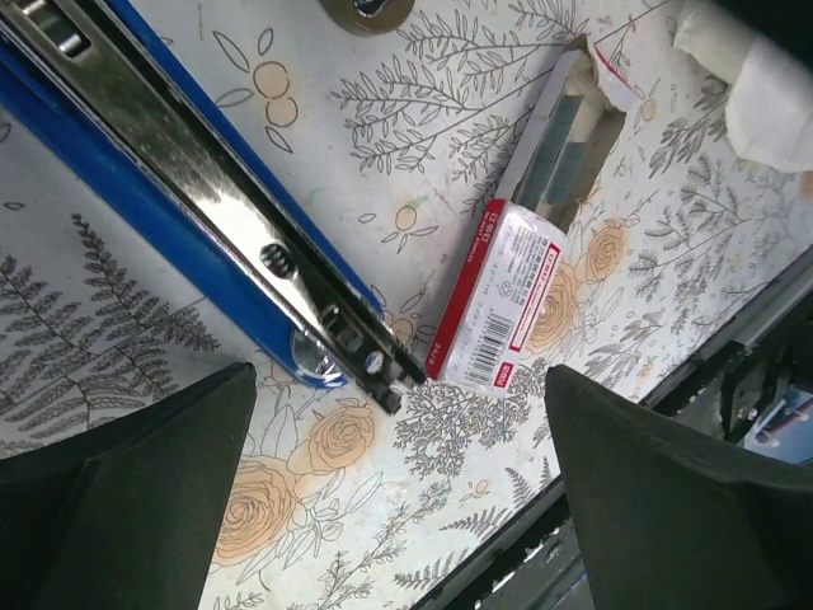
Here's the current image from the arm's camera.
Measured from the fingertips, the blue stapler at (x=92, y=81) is 10.1 cm away.
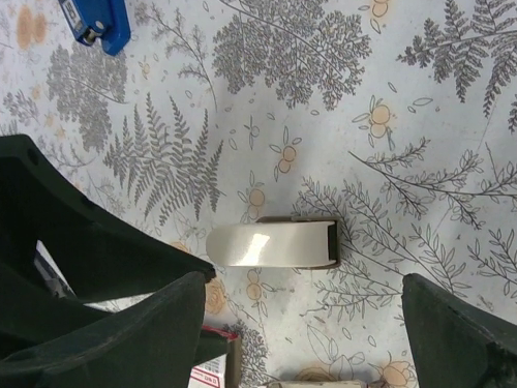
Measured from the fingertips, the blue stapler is 30.7 cm away.
